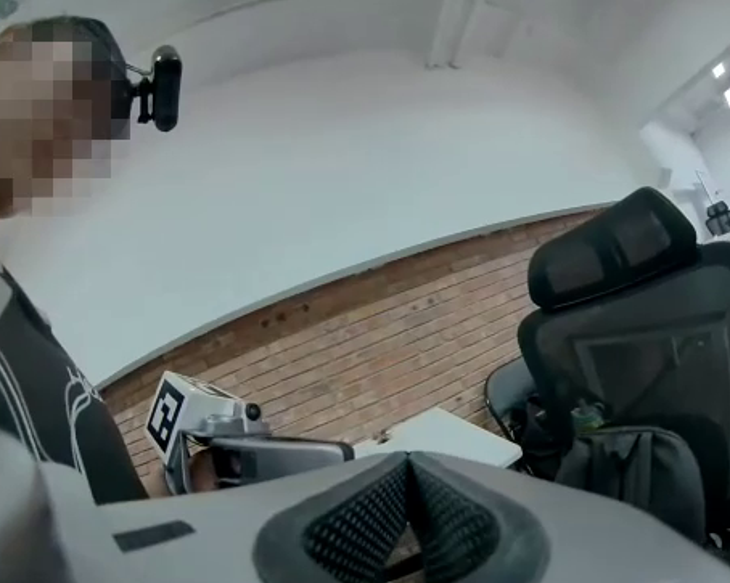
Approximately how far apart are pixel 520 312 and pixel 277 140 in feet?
4.923

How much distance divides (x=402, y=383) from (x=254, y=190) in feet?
3.563

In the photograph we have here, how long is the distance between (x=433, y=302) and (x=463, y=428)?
58.1 cm

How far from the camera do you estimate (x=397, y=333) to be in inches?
40.42

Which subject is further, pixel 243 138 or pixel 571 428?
pixel 243 138

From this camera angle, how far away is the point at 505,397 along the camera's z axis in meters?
0.869

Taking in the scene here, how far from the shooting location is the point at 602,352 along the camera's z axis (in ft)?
1.096

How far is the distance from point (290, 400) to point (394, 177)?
3.564ft

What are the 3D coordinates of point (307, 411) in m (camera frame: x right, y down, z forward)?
(-0.252, 0.492, 0.944)

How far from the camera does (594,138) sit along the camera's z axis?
125.6 centimetres

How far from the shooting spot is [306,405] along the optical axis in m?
0.951

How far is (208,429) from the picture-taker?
0.598 feet

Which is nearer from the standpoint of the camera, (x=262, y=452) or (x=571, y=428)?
(x=262, y=452)

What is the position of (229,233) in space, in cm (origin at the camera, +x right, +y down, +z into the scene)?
(-59.4, -25.8, 103.1)

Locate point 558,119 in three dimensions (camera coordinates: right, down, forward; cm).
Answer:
(133.9, -135.3, 127.7)

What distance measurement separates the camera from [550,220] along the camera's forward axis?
3.895ft

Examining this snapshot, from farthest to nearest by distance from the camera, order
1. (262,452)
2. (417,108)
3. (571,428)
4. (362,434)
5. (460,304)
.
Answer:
(417,108) > (460,304) > (362,434) > (571,428) > (262,452)

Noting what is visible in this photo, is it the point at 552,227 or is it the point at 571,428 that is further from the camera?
the point at 552,227

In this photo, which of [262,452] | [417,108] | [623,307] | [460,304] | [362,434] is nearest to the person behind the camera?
[262,452]

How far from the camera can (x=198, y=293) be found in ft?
3.194

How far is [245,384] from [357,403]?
48.6 centimetres

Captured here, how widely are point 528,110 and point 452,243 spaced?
1.265 metres

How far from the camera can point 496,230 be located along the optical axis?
1.070 metres
